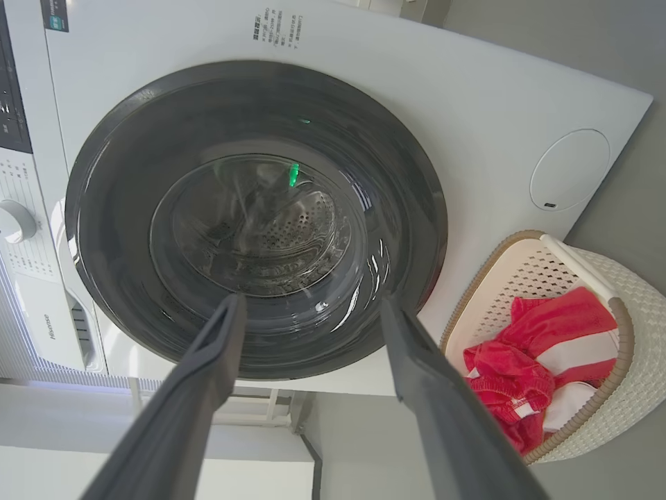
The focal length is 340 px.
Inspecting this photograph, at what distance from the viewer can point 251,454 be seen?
1.53 m

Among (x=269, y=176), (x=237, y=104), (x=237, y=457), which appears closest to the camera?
(x=237, y=104)

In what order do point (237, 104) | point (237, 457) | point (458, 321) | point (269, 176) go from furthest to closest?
point (237, 457) > point (458, 321) > point (269, 176) > point (237, 104)

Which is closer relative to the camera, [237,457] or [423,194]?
[423,194]

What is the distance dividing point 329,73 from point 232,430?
1861mm

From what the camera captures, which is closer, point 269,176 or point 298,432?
point 269,176

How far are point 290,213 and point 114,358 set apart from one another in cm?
37.1

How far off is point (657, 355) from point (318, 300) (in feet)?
1.23

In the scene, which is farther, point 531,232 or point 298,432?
point 298,432

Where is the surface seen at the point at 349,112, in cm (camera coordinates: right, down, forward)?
(1.5, -12.9, 32.2)

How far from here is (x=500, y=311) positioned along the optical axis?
0.54 meters

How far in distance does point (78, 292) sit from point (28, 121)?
9.15 inches

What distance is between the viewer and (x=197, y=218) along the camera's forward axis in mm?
429

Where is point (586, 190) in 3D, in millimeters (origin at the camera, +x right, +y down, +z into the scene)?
(329, -77, 464)

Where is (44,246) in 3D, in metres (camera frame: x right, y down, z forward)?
(-0.372, -0.004, 0.399)

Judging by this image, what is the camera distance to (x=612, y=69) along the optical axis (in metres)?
0.48

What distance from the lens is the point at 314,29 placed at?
319 mm

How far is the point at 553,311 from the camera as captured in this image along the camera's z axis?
473mm

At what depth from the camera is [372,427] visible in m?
1.06

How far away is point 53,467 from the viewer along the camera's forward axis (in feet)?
3.81

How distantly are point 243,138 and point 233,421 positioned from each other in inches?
72.89

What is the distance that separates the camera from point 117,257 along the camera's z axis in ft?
1.28

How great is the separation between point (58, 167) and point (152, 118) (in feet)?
0.51
